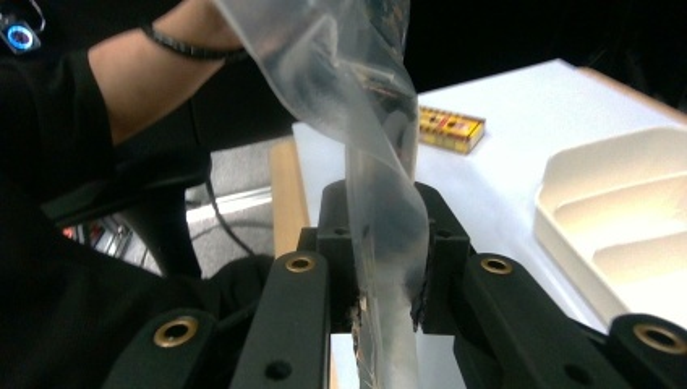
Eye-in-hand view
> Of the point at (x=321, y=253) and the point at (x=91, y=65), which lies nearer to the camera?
the point at (x=321, y=253)
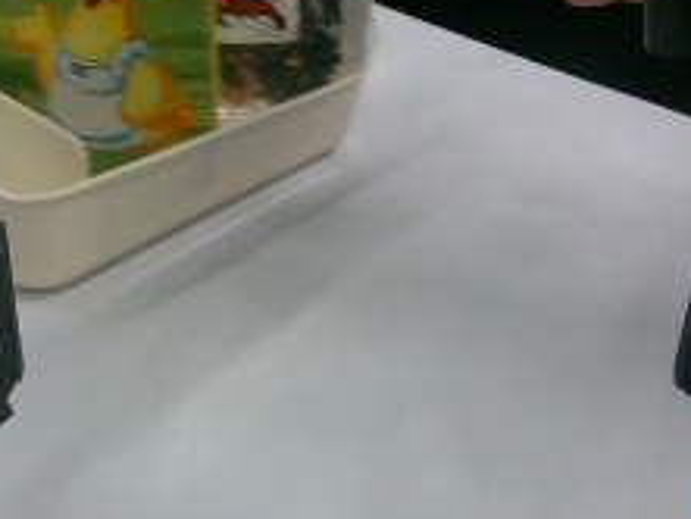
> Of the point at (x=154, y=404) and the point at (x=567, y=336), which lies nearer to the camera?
the point at (x=154, y=404)
